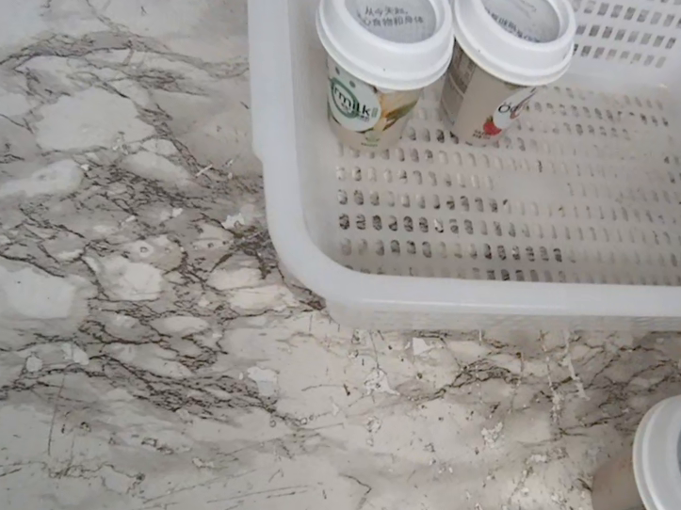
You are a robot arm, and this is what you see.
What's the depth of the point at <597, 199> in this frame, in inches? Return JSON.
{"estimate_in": 16.3}
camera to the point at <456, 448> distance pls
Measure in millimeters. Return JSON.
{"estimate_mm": 321}
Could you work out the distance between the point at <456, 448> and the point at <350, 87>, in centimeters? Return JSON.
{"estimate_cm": 18.9}
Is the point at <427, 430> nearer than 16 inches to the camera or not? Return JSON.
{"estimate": true}
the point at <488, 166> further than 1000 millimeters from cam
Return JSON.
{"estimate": false}
